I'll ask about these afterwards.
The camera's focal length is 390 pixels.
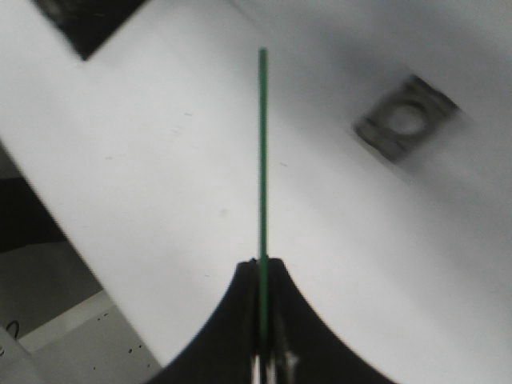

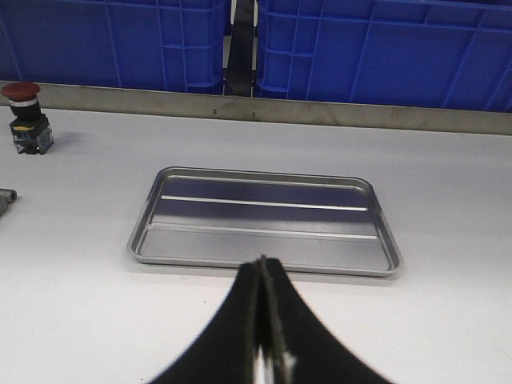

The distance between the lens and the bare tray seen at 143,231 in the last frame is 36.3 cm.
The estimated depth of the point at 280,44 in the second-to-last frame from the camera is 30.6 cm.
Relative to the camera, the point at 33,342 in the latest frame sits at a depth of 26.9 cm.
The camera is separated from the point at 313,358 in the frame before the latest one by 6.8 cm.
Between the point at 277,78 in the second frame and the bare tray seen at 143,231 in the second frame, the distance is 30.6 cm.
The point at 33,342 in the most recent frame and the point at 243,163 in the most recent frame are 28.8 cm apart.
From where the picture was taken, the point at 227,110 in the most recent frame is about 57.9 cm away.
